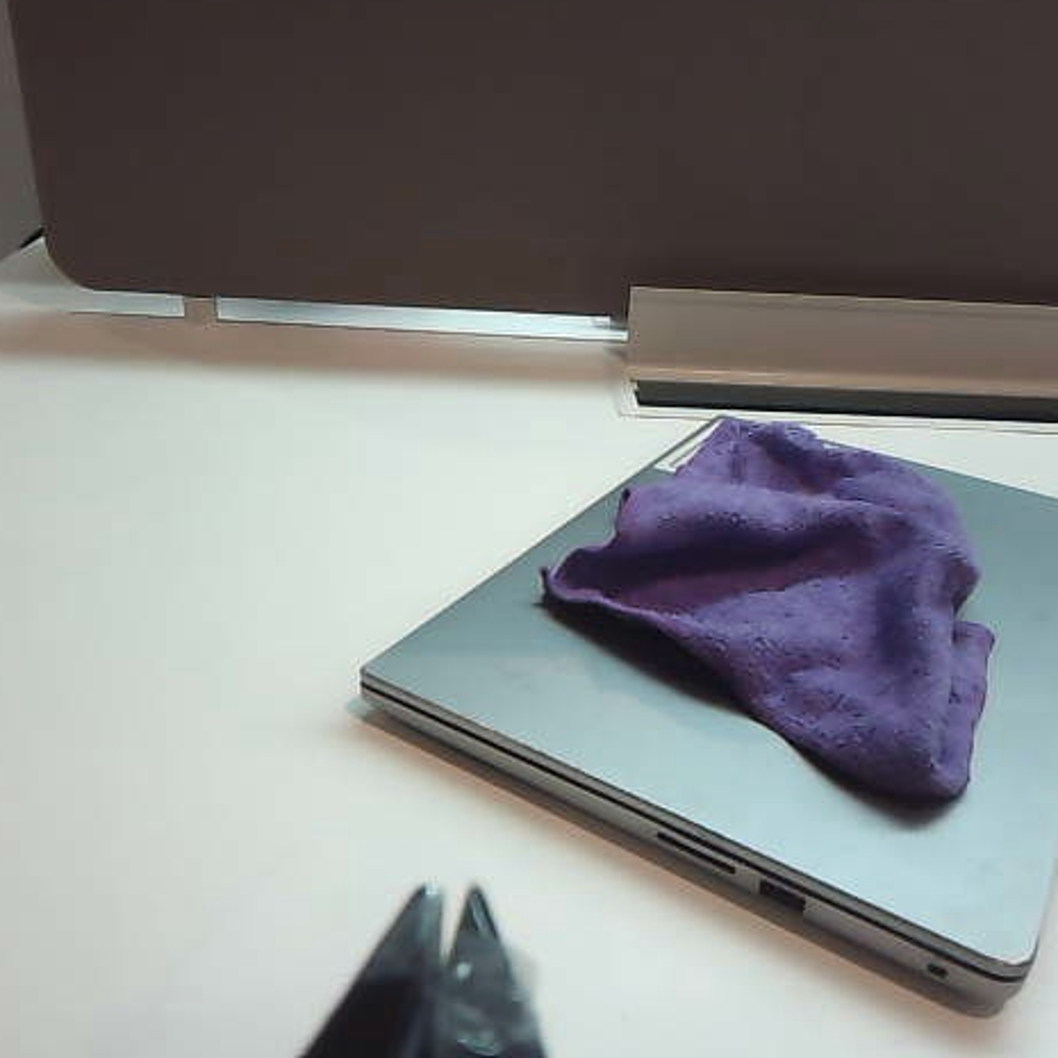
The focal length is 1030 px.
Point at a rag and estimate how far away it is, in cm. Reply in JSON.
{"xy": [804, 592], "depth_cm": 39.2}
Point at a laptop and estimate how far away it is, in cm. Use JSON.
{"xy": [554, 674], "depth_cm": 37.4}
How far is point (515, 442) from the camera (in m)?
0.62
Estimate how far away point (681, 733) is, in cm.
34.8
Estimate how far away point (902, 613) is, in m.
0.37
